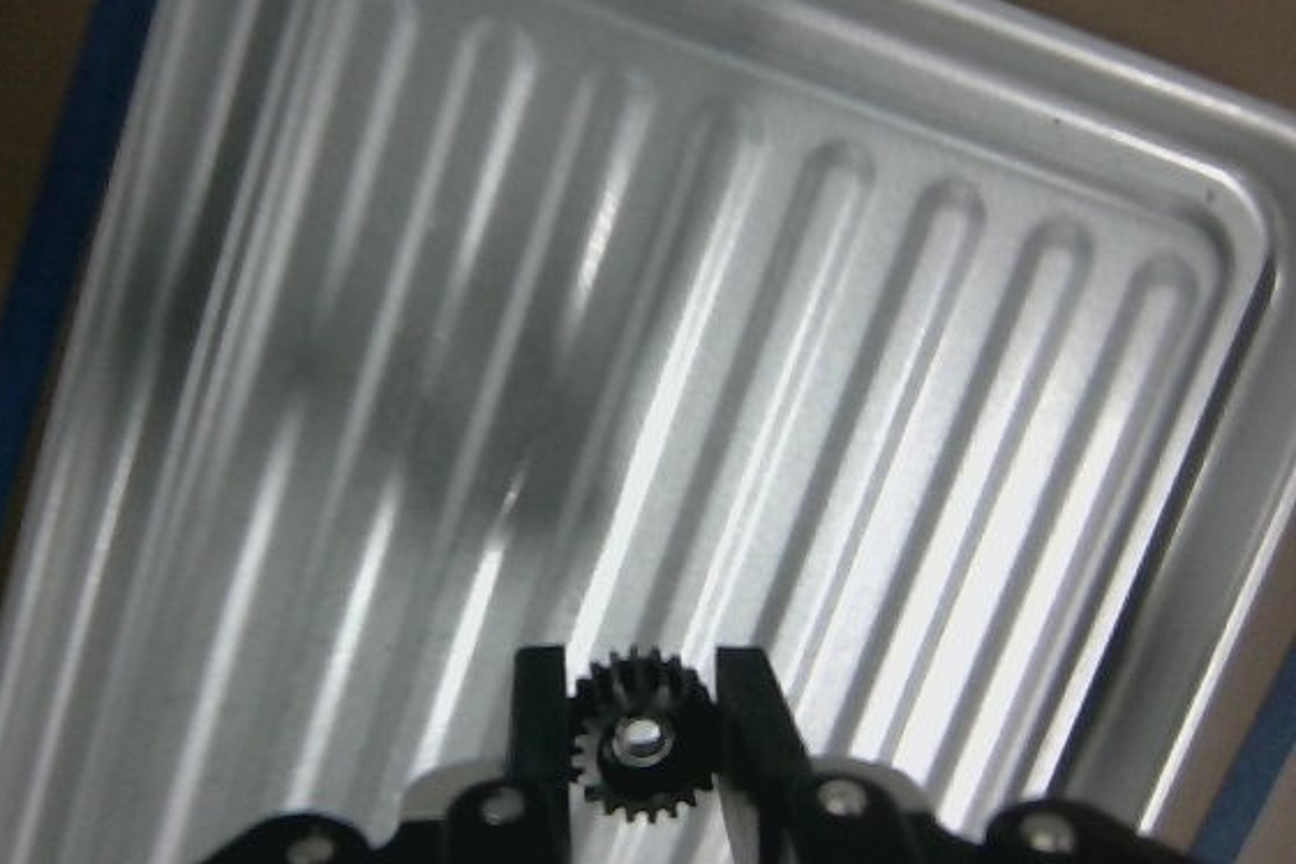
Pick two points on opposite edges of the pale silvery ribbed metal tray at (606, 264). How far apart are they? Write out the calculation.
Actual span ≈ 20.7 cm
Opposite edges: (79, 306), (1246, 598)
Span in pixels = √((1246 − 79)² + (598 − 306)²) = 1203 px
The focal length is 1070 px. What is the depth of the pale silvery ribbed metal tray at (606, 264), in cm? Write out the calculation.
Distance from the camera = focal length × actual span / span in pixels = 1070 × 20.7 / 1203 = 18.4 cm
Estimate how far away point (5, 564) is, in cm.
18.9
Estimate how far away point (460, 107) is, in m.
0.179
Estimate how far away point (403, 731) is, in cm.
19.4
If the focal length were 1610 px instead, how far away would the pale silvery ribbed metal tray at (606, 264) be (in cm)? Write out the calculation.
Distance from the camera = focal length × actual span / span in pixels = 1610 × 20.7 / 1203 = 27.7 cm
